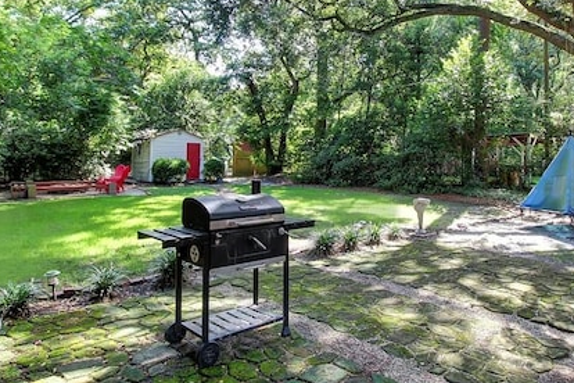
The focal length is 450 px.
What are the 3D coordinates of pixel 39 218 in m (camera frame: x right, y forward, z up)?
(-4.80, 9.63, -0.50)

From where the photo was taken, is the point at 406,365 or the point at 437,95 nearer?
the point at 406,365

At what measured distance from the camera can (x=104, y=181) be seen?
14.9m

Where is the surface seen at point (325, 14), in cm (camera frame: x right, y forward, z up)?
(104, 1163, 472)

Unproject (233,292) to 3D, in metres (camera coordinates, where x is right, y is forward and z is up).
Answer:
(-0.51, 4.66, -1.00)

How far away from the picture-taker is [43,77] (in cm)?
1473

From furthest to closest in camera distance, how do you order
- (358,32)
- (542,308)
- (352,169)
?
1. (352,169)
2. (358,32)
3. (542,308)

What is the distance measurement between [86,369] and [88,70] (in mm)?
14324

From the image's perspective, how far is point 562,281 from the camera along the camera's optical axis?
465 cm

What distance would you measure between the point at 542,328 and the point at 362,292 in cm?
170

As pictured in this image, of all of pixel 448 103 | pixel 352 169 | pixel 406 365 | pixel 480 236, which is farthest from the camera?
pixel 352 169

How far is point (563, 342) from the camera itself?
10.4 feet

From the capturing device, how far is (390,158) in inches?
624

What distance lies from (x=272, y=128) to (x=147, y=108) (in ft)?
21.1

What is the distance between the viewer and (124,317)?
4.06 meters

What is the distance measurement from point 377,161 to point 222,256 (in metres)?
14.0

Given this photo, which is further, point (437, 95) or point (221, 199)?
point (437, 95)

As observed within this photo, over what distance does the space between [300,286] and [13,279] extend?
3082 millimetres

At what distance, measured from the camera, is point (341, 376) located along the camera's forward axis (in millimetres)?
2863

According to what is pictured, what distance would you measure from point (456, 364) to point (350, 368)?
72 centimetres

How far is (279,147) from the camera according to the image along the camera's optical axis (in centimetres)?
2260

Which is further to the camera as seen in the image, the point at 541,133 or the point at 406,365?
the point at 541,133

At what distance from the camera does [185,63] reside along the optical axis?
1021 inches
